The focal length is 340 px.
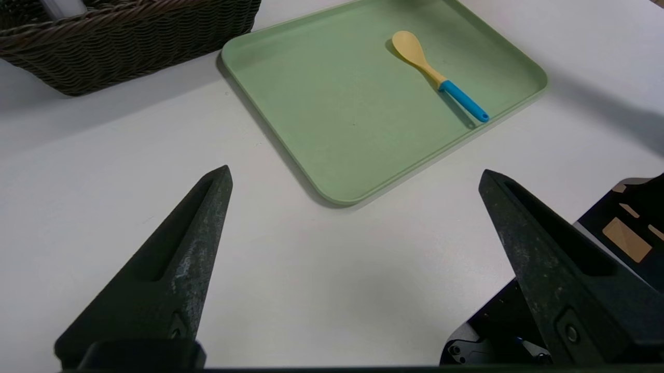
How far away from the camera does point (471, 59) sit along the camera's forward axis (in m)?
0.47

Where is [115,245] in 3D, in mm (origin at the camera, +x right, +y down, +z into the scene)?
(-189, 50, 291)

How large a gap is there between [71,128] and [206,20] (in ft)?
0.59

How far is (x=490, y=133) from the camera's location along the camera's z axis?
40.9cm

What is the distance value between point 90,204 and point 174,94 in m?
0.15

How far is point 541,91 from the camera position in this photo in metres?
0.45

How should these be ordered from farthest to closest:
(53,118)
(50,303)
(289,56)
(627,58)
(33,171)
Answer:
(627,58)
(289,56)
(53,118)
(33,171)
(50,303)

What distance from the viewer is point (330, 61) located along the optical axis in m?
0.43

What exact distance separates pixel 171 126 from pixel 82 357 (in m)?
0.34

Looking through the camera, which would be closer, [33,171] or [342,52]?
[33,171]

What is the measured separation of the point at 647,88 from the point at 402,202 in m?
0.45

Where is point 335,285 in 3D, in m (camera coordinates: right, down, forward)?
(0.004, 0.086, 0.297)

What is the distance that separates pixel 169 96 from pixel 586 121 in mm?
527

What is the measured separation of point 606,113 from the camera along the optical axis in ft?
1.48

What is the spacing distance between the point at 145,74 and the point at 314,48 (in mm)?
208

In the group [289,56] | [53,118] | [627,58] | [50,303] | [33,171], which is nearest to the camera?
[50,303]

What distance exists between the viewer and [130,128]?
35.1cm

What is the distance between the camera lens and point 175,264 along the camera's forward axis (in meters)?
0.08

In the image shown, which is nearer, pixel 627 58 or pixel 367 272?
pixel 367 272

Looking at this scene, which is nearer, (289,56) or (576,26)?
(289,56)

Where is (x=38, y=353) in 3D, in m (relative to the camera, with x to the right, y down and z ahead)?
(-0.218, 0.122, 0.246)

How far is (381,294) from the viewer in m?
0.30

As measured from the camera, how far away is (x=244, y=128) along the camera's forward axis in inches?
14.49
